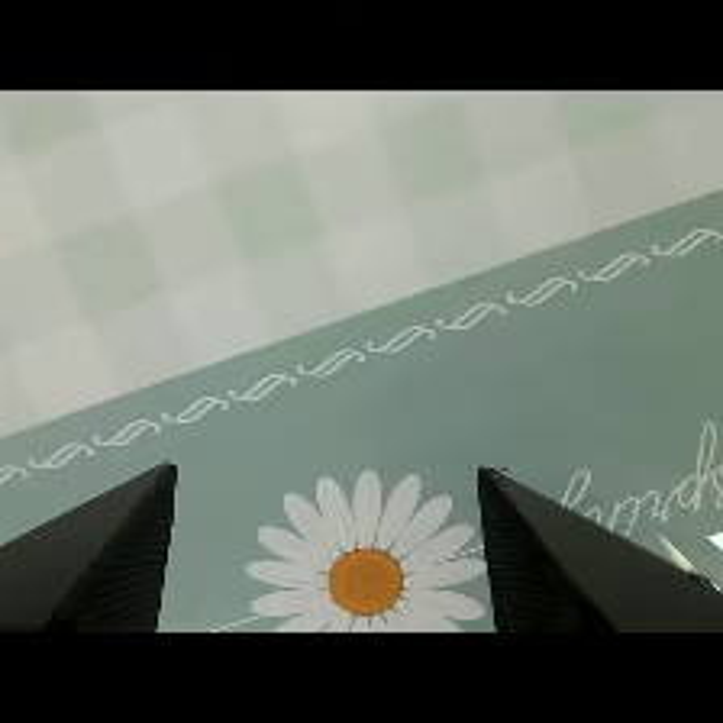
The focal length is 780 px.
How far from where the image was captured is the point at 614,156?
35.0cm

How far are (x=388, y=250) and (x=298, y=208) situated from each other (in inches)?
1.79

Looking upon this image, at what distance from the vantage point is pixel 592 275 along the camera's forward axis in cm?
36.0

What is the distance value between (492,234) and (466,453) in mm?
105

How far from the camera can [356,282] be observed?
0.359 meters

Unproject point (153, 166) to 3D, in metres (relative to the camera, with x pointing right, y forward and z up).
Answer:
(-0.082, 0.347, 0.093)

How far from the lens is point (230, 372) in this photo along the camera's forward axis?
36.5 cm

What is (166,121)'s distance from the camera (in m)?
0.344

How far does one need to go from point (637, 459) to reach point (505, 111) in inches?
6.96

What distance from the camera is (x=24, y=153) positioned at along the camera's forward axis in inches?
13.57

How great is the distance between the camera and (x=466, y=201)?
0.353 meters

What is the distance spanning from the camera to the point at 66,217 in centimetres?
35.1

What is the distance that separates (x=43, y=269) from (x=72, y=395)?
0.060m

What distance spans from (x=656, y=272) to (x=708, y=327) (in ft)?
0.121

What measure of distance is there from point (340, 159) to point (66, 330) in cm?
14.9

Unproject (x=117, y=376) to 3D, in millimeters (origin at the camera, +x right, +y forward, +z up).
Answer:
(-103, 366, -1)

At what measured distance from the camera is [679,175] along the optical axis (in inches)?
13.87

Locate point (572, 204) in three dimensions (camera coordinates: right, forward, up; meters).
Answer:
(0.108, 0.354, 0.077)
